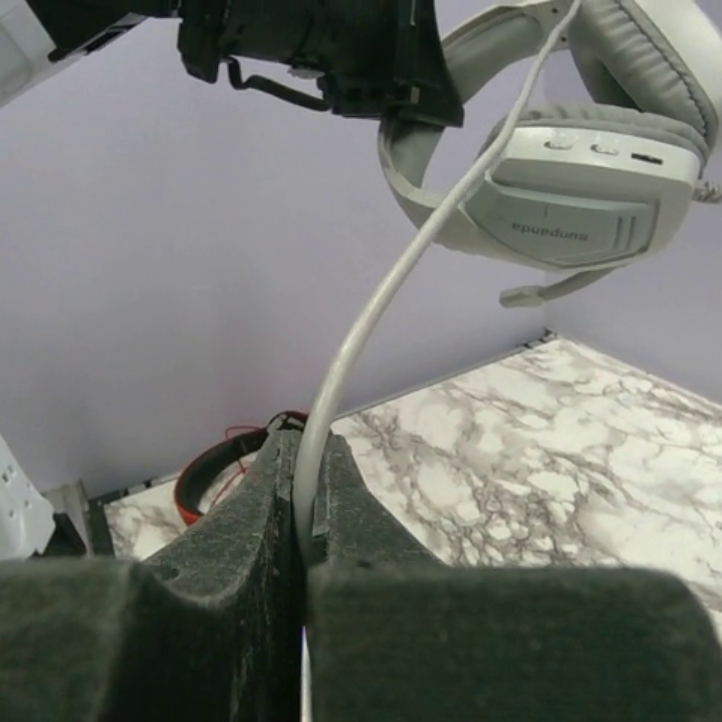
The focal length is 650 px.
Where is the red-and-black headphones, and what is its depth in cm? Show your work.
Pixel: (199, 477)
Opposite edges: (177, 506), (284, 412)
Span in pixels = sqrt((284 - 177)**2 + (506 - 412)**2) = 142 px
Actual span ~ 16.3 cm
Distance from the camera = focal length * actual span / span in pixels = 650 * 16.3 / 142 = 74.6 cm
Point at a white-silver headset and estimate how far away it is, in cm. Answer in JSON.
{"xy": [575, 206], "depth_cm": 31.8}
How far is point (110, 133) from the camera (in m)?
0.699
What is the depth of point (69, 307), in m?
0.746
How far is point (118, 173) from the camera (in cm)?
71.7
